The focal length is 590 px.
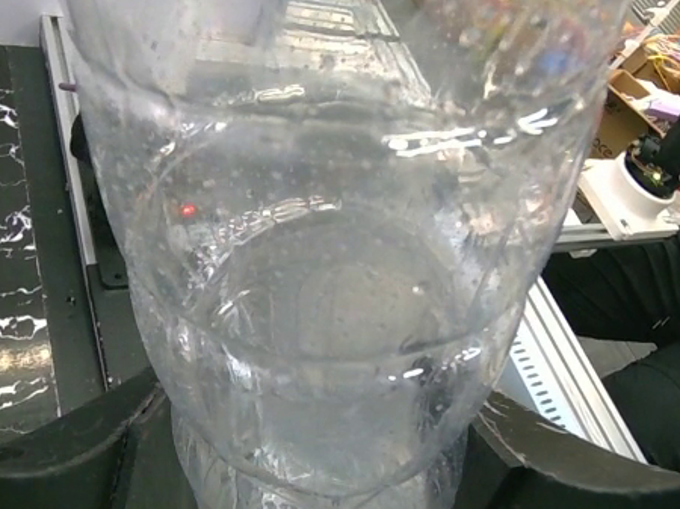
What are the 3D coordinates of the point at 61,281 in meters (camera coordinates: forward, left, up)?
(0.563, 0.271, -0.027)

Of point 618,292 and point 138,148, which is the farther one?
point 618,292

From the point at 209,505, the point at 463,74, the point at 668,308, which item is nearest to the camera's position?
the point at 463,74

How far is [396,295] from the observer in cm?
7.9

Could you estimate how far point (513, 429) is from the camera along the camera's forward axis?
0.289 ft

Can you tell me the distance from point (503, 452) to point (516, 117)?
0.144 ft

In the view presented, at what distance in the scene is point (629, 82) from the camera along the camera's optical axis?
2.389 m

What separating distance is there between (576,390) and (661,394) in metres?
0.167

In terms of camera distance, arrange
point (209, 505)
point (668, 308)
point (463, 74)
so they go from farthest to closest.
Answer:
point (668, 308), point (209, 505), point (463, 74)

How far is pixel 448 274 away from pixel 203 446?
0.048 metres

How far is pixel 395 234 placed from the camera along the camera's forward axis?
76 mm

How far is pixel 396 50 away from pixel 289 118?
15 millimetres

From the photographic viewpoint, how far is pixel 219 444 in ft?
0.294

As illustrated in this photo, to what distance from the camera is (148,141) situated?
7.4cm

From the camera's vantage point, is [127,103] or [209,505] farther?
[209,505]

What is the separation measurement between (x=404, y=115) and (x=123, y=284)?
0.551 m

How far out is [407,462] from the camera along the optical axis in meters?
0.090

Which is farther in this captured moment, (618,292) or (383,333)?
(618,292)

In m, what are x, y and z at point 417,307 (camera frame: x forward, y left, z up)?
(0.081, -0.011, -0.007)

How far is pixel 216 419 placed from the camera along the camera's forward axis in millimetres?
88

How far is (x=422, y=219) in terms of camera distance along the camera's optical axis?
0.076m

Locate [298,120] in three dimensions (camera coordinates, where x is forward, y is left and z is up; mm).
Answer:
(70, 5, 16)

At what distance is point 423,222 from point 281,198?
1.8 cm
